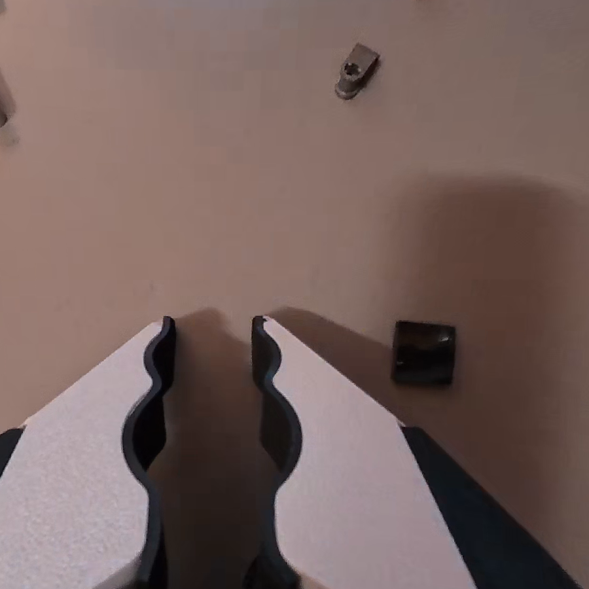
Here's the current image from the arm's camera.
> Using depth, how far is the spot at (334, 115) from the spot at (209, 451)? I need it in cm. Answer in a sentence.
The distance is about 11.3 centimetres.
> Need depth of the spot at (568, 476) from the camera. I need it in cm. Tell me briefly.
Roughly 15.3 centimetres.
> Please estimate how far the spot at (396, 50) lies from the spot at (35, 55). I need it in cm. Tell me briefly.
Around 11.8 centimetres.
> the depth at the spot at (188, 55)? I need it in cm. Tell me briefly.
18.4 centimetres or so.
